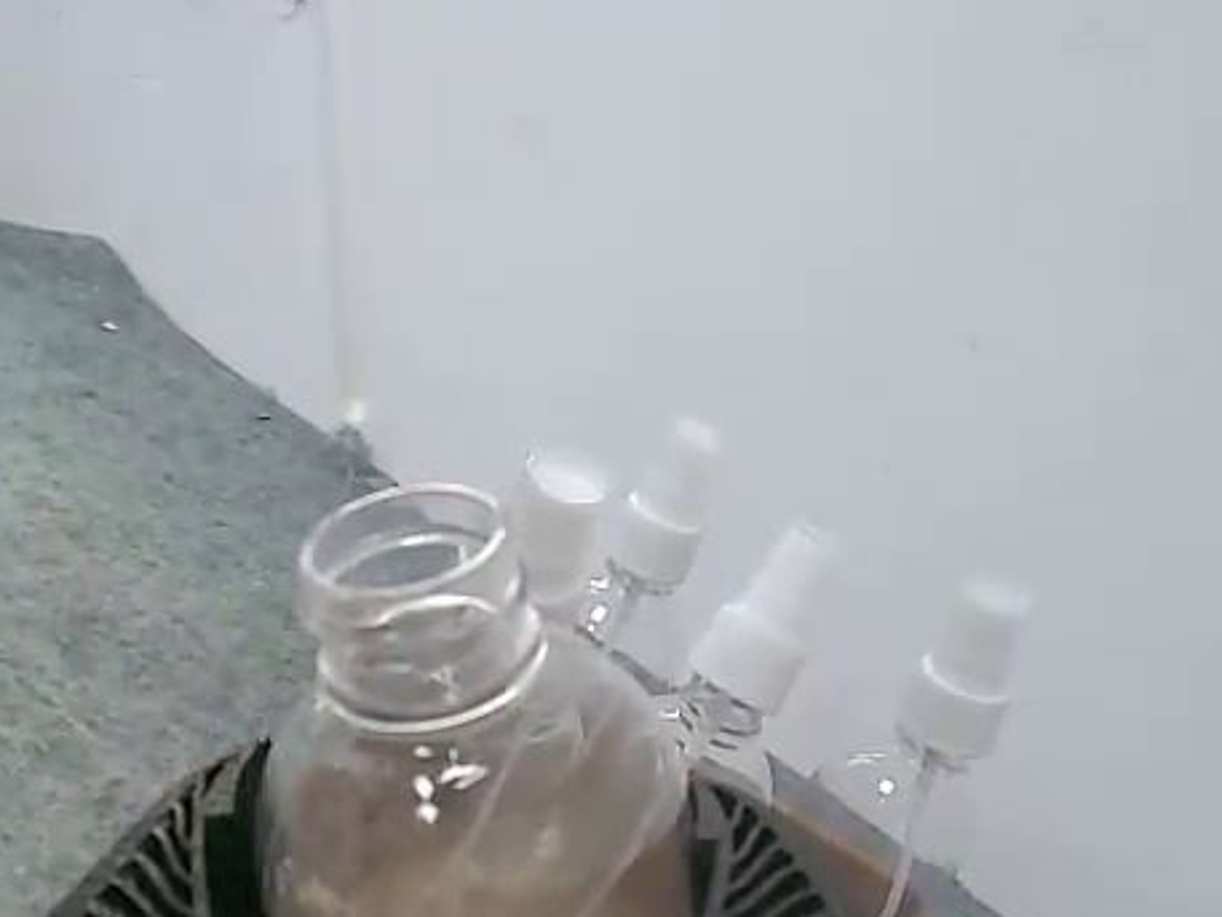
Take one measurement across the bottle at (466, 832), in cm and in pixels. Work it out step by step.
True size: about 4.3 cm
Endpoints: (264, 845), (681, 820)
Size in the image = sqrt((681 - 264)^2 + (845 - 820)^2) = 418 px
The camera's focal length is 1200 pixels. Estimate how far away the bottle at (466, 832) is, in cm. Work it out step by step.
Depth = focal length * true size / size in the image = 1200 * 4.3 / 418 = 12.3 cm
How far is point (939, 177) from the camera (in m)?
0.50
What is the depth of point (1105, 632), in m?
0.50
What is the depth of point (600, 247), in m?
0.60
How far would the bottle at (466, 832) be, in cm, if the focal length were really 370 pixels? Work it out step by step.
Depth = focal length * true size / size in the image = 370 * 4.3 / 418 = 3.8 cm
